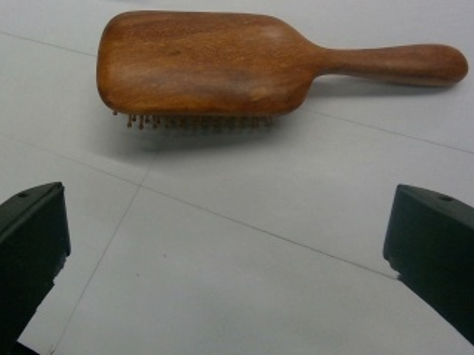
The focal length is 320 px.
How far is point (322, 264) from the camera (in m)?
0.179
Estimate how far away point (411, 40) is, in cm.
24.0
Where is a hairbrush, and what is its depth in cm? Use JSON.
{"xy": [230, 62], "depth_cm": 18.9}
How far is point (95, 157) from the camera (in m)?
0.224
